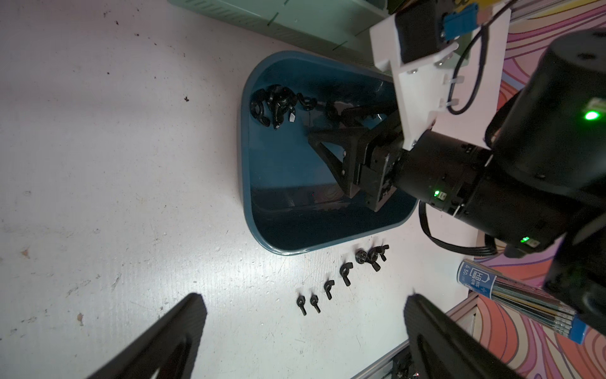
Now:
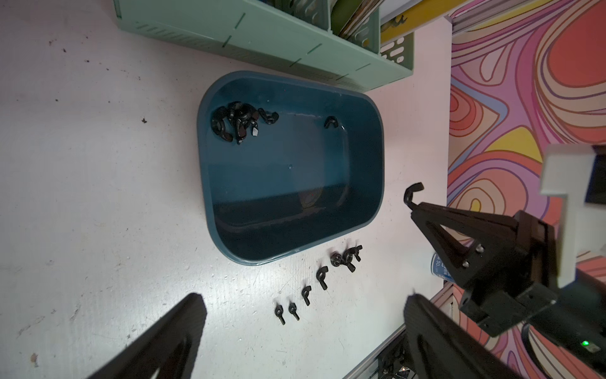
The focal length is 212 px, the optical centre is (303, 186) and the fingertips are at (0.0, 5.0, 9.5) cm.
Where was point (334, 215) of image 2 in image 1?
[363, 211]
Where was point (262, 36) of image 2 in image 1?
[310, 14]
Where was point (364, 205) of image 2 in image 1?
[397, 204]
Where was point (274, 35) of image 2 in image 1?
[323, 14]
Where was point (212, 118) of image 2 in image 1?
[251, 101]
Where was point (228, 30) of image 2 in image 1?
[276, 6]
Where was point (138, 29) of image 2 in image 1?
[186, 2]
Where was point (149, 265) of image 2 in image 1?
[183, 242]
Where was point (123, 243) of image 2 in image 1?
[161, 219]
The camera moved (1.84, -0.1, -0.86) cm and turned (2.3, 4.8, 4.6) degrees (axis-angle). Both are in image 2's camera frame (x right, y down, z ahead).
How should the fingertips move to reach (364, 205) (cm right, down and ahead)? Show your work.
Match in image 1: (397, 204)
Lens distortion: small
Without the rotation = (397, 204) rotated by (-2.3, -4.8, -4.6) degrees = (378, 205)
Parallax in x = 378 - 364 = 14 px
Pixels from centre = 378 - 303 = 75 px
Depth = (focal length * move right - pixels from centre * move ahead) / parallax = (212 * 1.84 - 75 * (-0.86)) / 14 = (390.08 - (-64.5)) / 14 = 454.58 / 14 = 32.5 cm
Right of the camera ≈ 9.3 cm
Down from the camera ≈ 2.7 cm
Offset = (right, down, depth) - fingertips = (9.3, 2.7, 32.5) - (0.0, 5.0, 9.5) = (9.3, -2.3, 23.0) cm
Between the fingers? no
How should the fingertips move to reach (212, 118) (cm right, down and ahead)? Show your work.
Match in image 1: (251, 101)
Lens distortion: small
Without the rotation = (251, 101) rotated by (-2.3, -4.8, -4.6) degrees = (226, 114)
Parallax in x = 226 - 212 = 14 px
Pixels from centre = 226 - 303 = -77 px
Depth = (focal length * move right - pixels from centre * move ahead) / parallax = (212 * 1.84 - (-77) * (-0.86)) / 14 = (390.08 - 66.22) / 14 = 323.86 / 14 = 23.1 cm
Right of the camera ≈ -10.0 cm
Down from the camera ≈ -6.9 cm
Offset = (right, down, depth) - fingertips = (-10.0, -6.9, 23.1) - (0.0, 5.0, 9.5) = (-10.0, -11.9, 13.6) cm
Between the fingers? no
